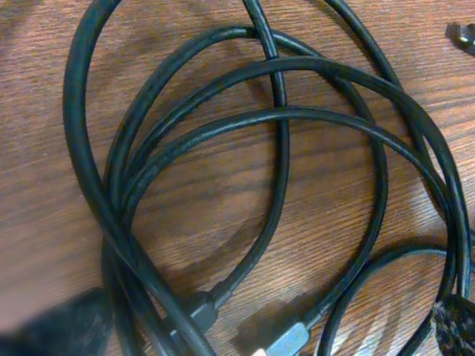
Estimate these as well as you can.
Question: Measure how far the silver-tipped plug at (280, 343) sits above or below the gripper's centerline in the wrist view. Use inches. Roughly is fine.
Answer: Moving 2 inches down aligns it.

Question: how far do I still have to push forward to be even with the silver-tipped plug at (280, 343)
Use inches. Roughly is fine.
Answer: The silver-tipped plug at (280, 343) is 1 inch ahead.

